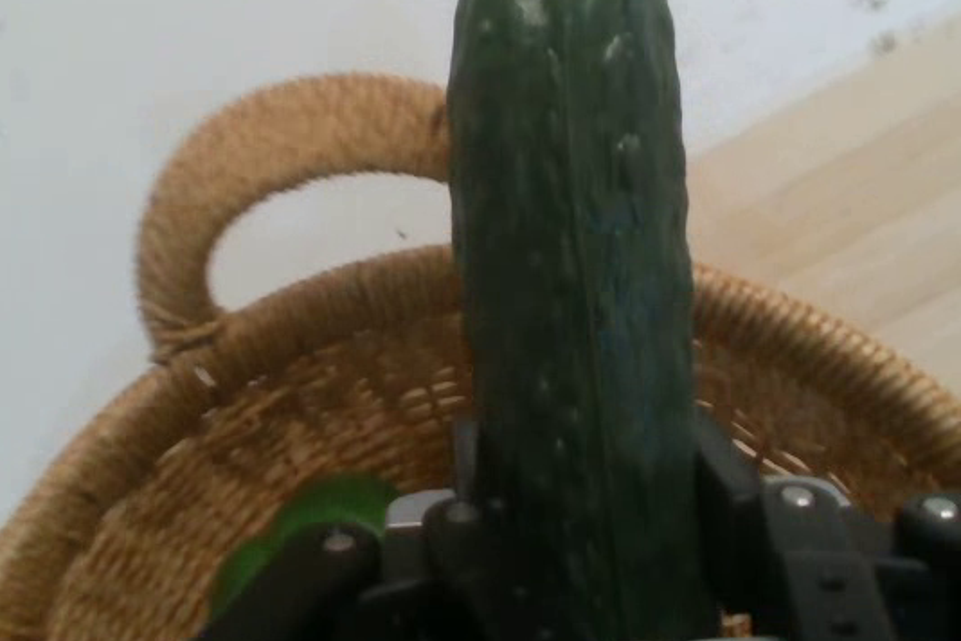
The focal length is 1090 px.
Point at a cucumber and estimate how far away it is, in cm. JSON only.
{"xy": [574, 254], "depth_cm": 14.3}
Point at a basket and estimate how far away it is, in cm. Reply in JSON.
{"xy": [297, 326], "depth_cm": 26.9}
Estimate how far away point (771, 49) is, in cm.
35.2
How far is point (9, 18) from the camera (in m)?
0.458
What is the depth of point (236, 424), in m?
0.281
